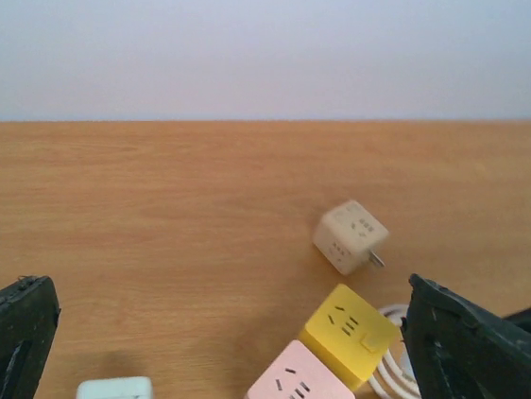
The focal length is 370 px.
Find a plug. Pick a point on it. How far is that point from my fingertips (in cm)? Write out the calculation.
Where the fingertips would meet: pixel (228, 300), depth ≈ 9.5 cm
Plug: pixel (347, 333), depth ≈ 29.8 cm
Forward = object depth - fingertip depth = 29.8 - 9.5 = 20.3 cm
Right of the fingertips ≈ 9.8 cm
Down from the fingertips ≈ 9.9 cm
Straight-line distance = sqrt(forward^2 + right^2 + down^2) = sqrt(20.3^2 + 9.8^2 + 9.9^2) = 24.6 cm
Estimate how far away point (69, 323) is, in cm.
37.0
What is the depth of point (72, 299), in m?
0.39
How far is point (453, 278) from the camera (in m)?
0.44
